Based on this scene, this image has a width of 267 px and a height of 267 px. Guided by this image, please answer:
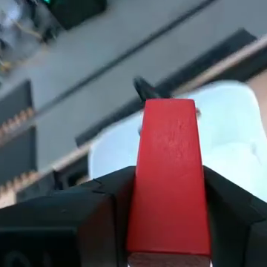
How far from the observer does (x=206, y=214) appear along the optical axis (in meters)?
0.08

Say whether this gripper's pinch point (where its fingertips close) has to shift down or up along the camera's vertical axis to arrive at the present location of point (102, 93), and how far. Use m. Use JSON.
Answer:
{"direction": "up", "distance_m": 0.300}

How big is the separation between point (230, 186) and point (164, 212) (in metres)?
0.02

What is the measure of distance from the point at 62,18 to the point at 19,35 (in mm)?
836

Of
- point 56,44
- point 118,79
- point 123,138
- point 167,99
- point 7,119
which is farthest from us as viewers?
point 56,44

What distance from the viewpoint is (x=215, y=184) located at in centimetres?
8.3

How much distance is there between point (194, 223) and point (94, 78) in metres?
1.84

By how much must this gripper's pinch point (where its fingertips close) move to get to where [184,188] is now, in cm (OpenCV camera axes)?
(0.4, 0.0, -2.1)

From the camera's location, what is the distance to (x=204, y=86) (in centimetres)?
28.1

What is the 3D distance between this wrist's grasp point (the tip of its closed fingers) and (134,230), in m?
0.03

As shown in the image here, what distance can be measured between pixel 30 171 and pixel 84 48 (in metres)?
1.13

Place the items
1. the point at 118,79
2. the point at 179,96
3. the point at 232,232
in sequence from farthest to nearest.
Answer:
the point at 118,79, the point at 179,96, the point at 232,232

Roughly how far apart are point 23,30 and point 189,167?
3248 millimetres

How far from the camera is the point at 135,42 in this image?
1822 millimetres

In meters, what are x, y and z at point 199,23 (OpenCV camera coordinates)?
(0.451, -0.746, 1.612)

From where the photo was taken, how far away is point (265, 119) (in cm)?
24.0

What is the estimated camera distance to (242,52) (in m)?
0.28

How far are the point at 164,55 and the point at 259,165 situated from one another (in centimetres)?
149.3

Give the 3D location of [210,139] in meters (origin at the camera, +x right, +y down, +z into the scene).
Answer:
(0.075, 0.005, 0.233)

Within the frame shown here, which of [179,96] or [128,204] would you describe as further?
[179,96]

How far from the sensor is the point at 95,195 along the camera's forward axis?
68mm

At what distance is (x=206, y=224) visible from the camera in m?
0.08

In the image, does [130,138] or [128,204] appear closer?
[128,204]

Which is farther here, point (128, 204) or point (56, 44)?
point (56, 44)

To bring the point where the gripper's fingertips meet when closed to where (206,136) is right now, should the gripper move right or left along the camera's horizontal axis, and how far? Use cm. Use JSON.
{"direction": "right", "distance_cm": 5.6}

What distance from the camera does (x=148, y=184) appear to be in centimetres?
9.1

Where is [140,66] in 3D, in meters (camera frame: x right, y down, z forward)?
(0.051, -0.464, 1.667)
